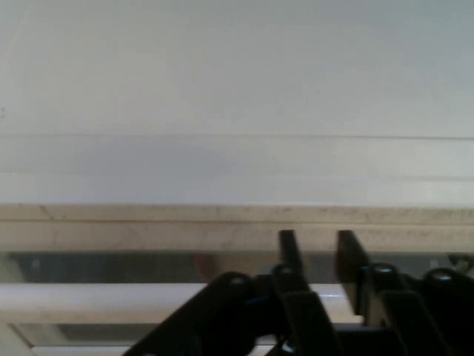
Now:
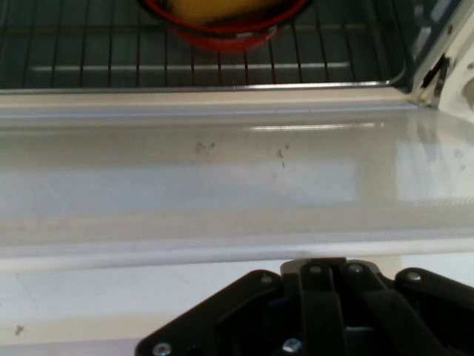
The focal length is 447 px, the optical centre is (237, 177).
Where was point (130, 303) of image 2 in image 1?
out of view
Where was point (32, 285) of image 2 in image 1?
out of view
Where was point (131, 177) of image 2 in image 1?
out of view
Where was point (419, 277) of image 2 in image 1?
on the gripper
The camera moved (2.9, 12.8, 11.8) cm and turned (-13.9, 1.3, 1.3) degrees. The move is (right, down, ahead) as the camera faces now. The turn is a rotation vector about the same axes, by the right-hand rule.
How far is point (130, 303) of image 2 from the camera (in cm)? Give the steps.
In image 1: out of view, so can't triangulate
Depth: about 34.6 cm
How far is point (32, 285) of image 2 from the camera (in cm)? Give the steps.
In image 1: out of view, so can't triangulate
Depth: about 35.2 cm
